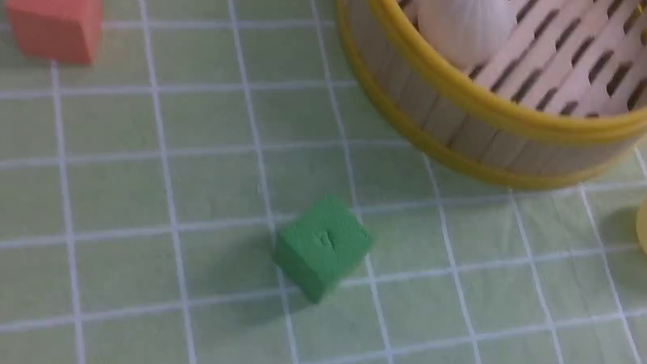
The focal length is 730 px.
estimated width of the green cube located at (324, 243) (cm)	4.7
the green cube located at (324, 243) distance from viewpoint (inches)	13.9
